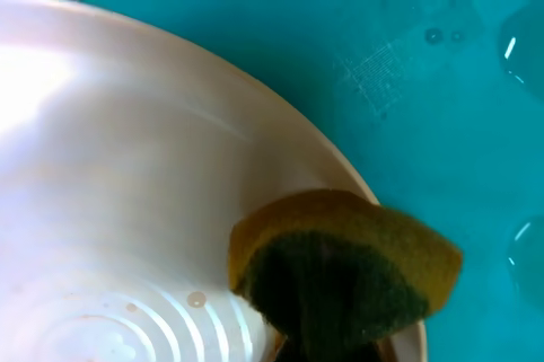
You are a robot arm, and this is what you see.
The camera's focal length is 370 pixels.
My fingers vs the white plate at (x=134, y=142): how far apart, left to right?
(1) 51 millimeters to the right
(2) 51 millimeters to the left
2
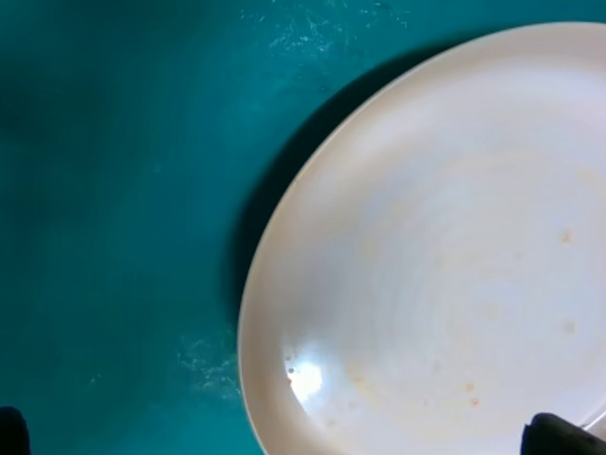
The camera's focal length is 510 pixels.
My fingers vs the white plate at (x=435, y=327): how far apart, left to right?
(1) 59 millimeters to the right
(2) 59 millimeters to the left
1
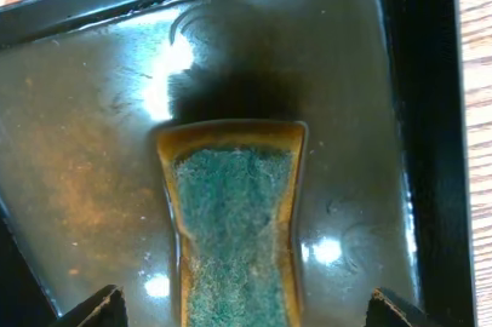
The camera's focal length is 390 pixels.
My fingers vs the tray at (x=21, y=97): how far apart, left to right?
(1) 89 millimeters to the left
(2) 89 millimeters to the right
1
